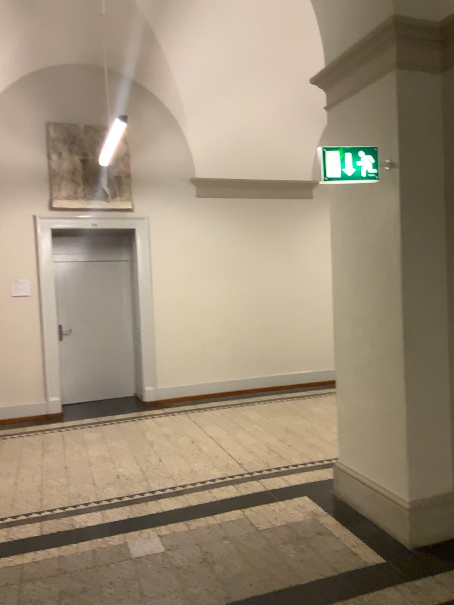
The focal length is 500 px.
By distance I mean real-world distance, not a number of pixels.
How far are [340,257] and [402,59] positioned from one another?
1297 millimetres

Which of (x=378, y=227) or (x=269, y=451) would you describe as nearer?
(x=378, y=227)

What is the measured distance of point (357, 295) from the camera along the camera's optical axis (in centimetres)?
334

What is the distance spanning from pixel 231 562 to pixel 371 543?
0.84 metres

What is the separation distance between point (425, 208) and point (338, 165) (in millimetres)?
578

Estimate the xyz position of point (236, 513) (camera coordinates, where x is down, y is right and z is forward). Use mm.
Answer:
(1491, 72, 3441)

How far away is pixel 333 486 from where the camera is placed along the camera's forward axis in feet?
12.5

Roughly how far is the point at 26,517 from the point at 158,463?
1191 mm

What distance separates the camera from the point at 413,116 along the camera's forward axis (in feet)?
9.65

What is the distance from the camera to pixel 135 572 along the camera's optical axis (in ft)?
8.94

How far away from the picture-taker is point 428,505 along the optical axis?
2.96m

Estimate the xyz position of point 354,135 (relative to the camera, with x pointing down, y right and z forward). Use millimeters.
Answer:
(-1061, 846, 3295)

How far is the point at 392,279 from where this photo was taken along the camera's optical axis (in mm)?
3035

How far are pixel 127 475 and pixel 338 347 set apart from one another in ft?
6.59

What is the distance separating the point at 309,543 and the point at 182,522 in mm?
861

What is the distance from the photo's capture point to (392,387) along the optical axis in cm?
307

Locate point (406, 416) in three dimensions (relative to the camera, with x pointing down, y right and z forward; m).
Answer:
(0.71, 1.06, 2.94)

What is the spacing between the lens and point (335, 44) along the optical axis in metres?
3.39

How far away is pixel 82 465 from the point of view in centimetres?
430
